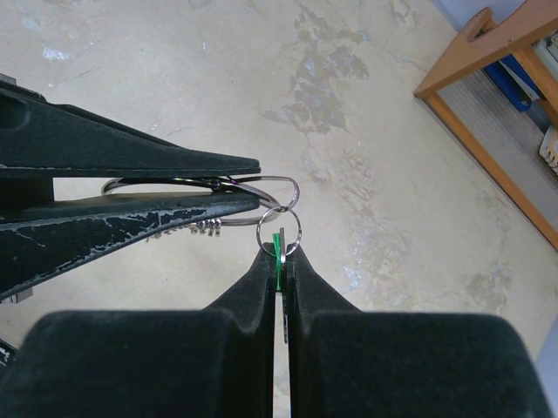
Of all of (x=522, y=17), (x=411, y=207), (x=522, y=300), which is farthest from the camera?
(x=522, y=300)

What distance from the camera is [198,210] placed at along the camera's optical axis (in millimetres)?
109

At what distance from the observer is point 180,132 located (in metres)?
0.399

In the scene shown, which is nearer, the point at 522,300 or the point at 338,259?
the point at 338,259

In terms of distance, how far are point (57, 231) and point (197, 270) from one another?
0.322 metres

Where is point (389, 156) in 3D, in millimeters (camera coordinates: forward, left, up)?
(485, -148, 81)

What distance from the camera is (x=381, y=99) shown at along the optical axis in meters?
0.488

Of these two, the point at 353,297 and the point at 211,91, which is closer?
the point at 211,91

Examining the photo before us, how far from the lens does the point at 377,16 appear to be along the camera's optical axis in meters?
0.496

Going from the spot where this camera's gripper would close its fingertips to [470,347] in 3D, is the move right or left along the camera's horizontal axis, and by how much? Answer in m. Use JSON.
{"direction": "right", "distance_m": 0.019}

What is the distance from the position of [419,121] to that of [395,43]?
120 millimetres

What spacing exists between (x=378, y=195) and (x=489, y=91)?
281mm

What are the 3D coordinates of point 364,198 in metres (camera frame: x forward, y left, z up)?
(0.468, -0.109, 0.021)

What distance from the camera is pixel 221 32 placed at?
42.2 centimetres

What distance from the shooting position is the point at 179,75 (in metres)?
0.403

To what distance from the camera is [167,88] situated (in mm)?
398

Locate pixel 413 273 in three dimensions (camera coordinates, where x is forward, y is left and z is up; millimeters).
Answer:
(485, -183, -86)

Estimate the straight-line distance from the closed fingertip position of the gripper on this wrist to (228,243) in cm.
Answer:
26.7

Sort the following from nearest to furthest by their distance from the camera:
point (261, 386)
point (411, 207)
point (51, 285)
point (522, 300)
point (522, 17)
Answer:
point (261, 386), point (51, 285), point (522, 17), point (411, 207), point (522, 300)

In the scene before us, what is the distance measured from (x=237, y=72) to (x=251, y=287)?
38.8 cm

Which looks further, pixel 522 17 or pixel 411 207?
pixel 411 207

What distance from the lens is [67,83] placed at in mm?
366

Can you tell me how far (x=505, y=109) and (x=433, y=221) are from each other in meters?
0.244

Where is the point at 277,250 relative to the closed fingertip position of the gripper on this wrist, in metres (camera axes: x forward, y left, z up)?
(-0.020, 0.002, 0.002)

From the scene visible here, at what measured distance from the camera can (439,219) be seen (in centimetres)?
50.6

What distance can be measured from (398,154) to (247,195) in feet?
1.357

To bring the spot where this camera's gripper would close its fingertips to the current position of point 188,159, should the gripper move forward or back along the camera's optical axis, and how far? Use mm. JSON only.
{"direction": "back", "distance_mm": 43}
